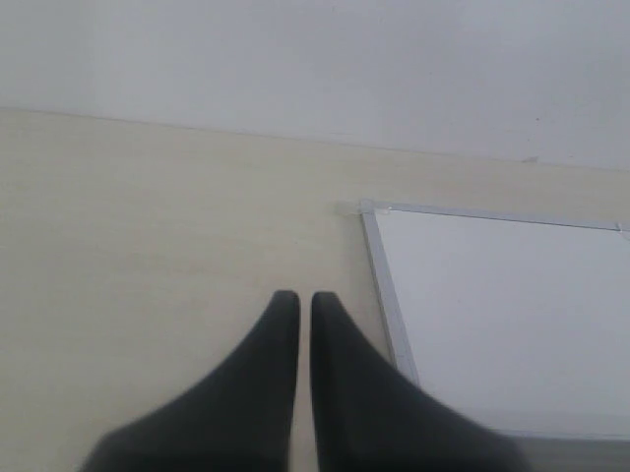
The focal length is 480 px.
> distance camera point (575, 148)
A: 27.3 in
B: 117.4 in
C: 56.6 in
D: 13.1 in
A
> Say the depth of point (344, 350).
A: 3.4 in
B: 1.9 in
A
> distance from camera to point (161, 157)?
A: 23.0 in
B: 13.9 in
A
> Give me the depth of point (424, 308).
A: 26.2 in
B: 5.6 in
C: 9.4 in
D: 15.7 in
D
> Let me know the depth of point (289, 175).
A: 46.8 in
B: 22.9 in
B
